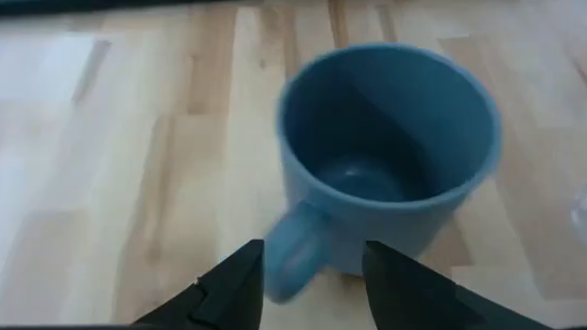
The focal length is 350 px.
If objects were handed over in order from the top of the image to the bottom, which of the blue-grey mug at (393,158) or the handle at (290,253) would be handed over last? the handle
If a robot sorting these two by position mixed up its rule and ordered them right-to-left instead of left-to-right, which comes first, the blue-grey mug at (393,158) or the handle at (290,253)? the blue-grey mug
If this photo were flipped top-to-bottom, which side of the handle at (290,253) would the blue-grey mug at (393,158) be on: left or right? right
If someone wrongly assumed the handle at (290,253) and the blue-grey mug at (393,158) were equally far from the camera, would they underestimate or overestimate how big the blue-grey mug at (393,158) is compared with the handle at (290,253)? underestimate
